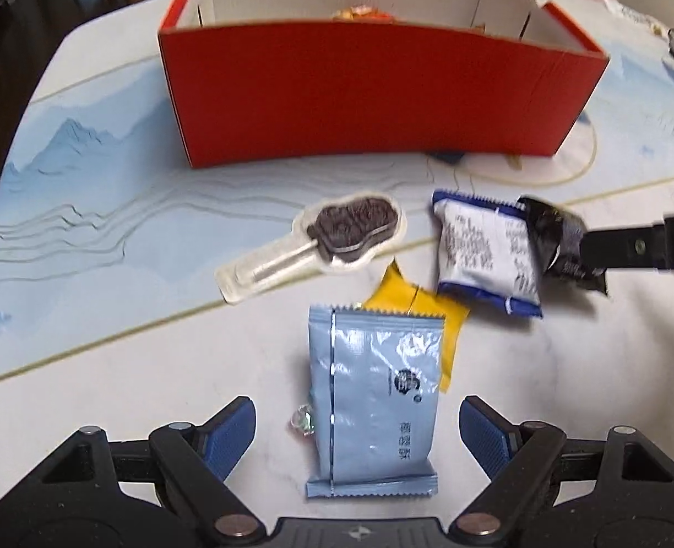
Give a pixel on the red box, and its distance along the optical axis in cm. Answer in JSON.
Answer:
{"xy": [374, 98], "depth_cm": 23.2}

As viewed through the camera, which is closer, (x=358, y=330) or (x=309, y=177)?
(x=358, y=330)

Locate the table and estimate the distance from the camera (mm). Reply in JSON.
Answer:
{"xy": [143, 379], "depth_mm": 195}

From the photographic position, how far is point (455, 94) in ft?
0.767

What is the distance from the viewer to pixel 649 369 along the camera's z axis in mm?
212

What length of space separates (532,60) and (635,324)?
0.188 m

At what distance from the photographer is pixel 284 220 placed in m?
0.249

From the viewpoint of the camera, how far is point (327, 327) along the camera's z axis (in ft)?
0.485

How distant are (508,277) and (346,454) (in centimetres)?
13.4

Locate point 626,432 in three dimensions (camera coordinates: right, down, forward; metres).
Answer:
(0.072, 0.038, 0.078)

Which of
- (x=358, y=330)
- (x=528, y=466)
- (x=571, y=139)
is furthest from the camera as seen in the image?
(x=571, y=139)

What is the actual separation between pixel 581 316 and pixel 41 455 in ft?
1.095

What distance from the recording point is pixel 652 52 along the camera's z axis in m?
0.508

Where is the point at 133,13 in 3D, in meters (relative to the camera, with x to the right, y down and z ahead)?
(-0.262, -0.336, 0.401)

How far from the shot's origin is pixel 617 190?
292 millimetres

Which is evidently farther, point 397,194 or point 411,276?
point 397,194

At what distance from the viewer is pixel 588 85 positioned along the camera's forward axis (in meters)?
0.225

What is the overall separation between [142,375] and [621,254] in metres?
0.241

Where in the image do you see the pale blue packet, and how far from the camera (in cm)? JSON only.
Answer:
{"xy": [374, 401], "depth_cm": 14.3}

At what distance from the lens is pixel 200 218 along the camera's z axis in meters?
0.246
